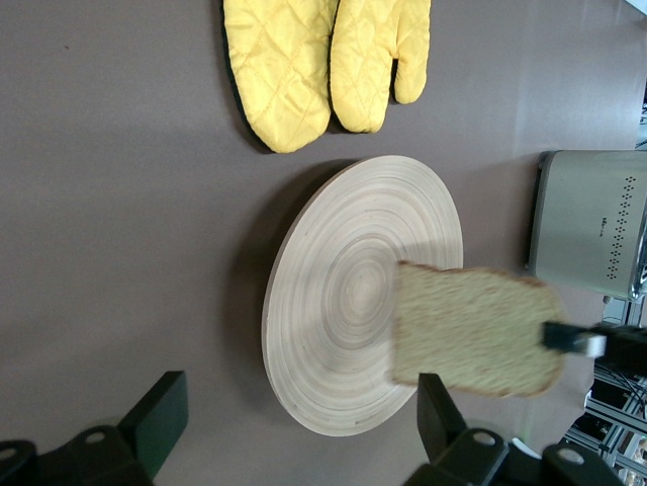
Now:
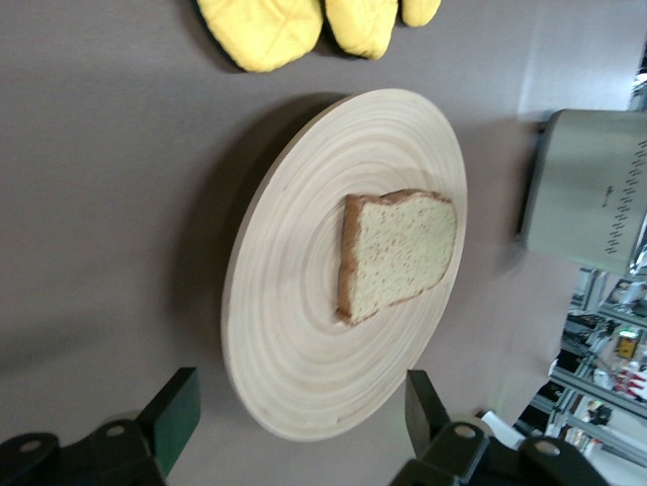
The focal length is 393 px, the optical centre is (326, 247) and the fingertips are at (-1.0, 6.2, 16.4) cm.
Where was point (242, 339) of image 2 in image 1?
[276, 347]
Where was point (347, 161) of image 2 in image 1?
[355, 210]
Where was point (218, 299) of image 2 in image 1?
[259, 317]
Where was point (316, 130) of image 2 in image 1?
[330, 189]
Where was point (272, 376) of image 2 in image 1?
[300, 379]
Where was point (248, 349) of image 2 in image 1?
[280, 356]
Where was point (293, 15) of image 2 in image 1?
[309, 112]
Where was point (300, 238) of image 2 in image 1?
[319, 270]
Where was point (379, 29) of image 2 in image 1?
[374, 112]
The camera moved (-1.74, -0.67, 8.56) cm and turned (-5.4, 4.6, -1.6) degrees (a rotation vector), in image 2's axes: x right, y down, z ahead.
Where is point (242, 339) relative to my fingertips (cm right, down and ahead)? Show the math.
Same point in image 1: (276, 347)
Lens distortion: small
Without the rotation = (276, 347) rotated by (5.4, -4.6, 1.6) degrees = (243, 308)
Parallax in y = 308 - 339 = -31 px
Pixels from centre = 308 - 247 = 61 px
Depth = (focal length × move down - pixels from centre × move ahead) / parallax = (393 × (-0.67) - 61 × 8.56) / (-31) = (-263.31 - 522.16) / (-31) = -785.47 / (-31) = 25.3 cm
Right of the camera = (x - centre x) × depth / focal length = (242 - 326) × 25.3 / 393 = -5.4 cm
Down from the camera = (y - centre y) × depth / focal length = (339 - 247) × 25.3 / 393 = 5.9 cm
Offset = (right, down, depth) - fingertips = (-5.4, 5.9, 25.3) - (-1.0, 6.2, 16.4) = (-4.4, -0.3, 8.9) cm
Between the fingers? no
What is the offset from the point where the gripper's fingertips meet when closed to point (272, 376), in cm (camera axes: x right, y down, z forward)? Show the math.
Same point in image 1: (300, 379)
Lens distortion: small
Without the rotation = (300, 379) rotated by (5.4, -4.6, 1.6) degrees = (266, 339)
Parallax in y = 339 - 376 = -37 px
Pixels from centre = 339 - 247 = 92 px
Depth = (focal length × move down - pixels from centre × move ahead) / parallax = (393 × (-0.67) - 92 × 8.56) / (-37) = (-263.31 - 787.52) / (-37) = -1050.83 / (-37) = 28.4 cm
Right of the camera = (x - centre x) × depth / focal length = (272 - 326) × 28.4 / 393 = -3.9 cm
Down from the camera = (y - centre y) × depth / focal length = (376 - 247) × 28.4 / 393 = 9.3 cm
Offset = (right, down, depth) - fingertips = (-3.9, 9.3, 28.4) - (-1.0, 6.2, 16.4) = (-2.9, 3.1, 12.0) cm
Between the fingers? no
